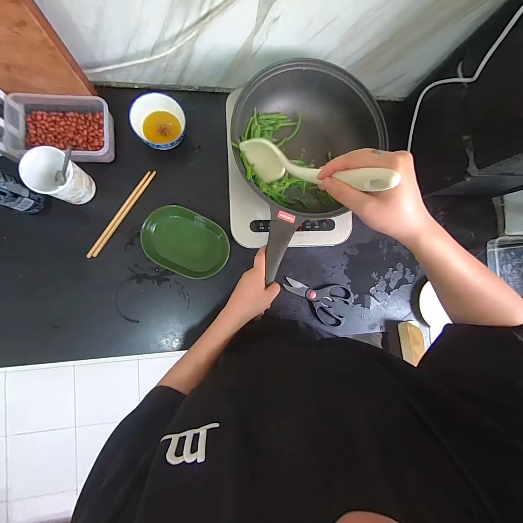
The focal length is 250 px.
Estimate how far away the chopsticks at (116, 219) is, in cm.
57.1
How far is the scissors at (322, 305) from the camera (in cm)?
62.8
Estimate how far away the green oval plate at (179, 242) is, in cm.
57.6
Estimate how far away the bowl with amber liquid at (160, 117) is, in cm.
56.2
